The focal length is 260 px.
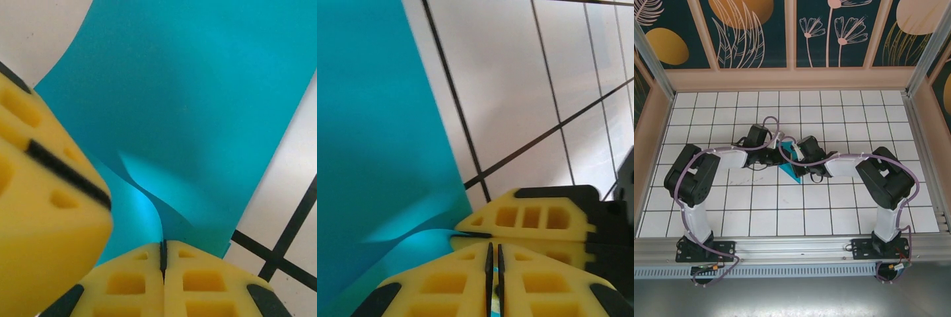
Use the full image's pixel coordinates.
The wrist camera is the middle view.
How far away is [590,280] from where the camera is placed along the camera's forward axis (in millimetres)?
62

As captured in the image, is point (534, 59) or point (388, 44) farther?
point (534, 59)

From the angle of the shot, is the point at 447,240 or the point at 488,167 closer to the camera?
the point at 447,240

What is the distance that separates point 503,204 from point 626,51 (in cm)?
33.7

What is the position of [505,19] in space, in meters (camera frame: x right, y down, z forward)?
(0.020, -0.091, 0.169)

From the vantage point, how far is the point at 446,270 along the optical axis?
7.0 cm

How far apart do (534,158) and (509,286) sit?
13.2 centimetres

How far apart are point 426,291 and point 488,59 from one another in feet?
0.430

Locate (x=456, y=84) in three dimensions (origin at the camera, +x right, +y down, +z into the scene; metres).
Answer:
(-0.010, -0.039, 0.139)

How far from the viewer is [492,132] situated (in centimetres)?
15.7

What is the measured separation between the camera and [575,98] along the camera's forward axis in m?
0.234

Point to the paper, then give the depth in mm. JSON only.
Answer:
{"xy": [349, 119], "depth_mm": 100}

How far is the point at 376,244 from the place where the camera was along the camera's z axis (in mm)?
105

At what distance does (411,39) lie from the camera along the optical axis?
0.118m

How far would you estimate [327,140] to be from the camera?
9.5cm

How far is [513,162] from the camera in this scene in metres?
0.169

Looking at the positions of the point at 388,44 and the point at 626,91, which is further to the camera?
the point at 626,91

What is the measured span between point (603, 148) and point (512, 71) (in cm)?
16.1
